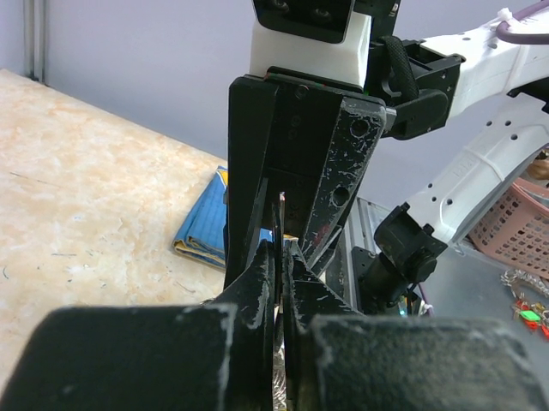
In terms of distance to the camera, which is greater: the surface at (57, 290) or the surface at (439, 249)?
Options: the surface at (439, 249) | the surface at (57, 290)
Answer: the surface at (439, 249)
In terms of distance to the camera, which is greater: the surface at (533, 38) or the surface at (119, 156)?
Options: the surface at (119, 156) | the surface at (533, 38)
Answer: the surface at (119, 156)
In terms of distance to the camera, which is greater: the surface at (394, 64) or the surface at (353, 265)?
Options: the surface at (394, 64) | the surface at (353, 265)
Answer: the surface at (353, 265)
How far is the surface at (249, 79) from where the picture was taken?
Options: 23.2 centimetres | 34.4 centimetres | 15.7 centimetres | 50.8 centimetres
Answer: 15.7 centimetres
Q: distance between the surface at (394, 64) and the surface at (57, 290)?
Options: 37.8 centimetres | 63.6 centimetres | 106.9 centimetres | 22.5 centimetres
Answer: 37.8 centimetres
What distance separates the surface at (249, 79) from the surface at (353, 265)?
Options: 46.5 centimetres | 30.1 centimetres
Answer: 46.5 centimetres
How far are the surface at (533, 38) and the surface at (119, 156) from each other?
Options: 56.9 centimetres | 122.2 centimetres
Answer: 56.9 centimetres
